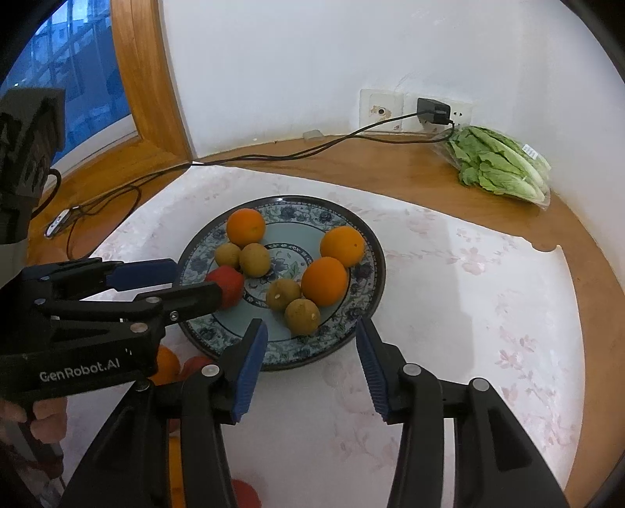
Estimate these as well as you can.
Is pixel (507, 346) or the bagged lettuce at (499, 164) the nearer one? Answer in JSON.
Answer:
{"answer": "pixel (507, 346)"}
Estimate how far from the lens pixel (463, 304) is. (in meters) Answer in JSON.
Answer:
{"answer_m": 0.17}
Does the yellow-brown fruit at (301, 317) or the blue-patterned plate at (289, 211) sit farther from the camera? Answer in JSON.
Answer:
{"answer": "blue-patterned plate"}
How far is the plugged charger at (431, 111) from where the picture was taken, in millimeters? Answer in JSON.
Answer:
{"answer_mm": 326}
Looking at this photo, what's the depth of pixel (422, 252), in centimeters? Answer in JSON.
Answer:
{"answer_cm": 21}
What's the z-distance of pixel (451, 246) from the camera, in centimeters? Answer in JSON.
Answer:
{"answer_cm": 21}
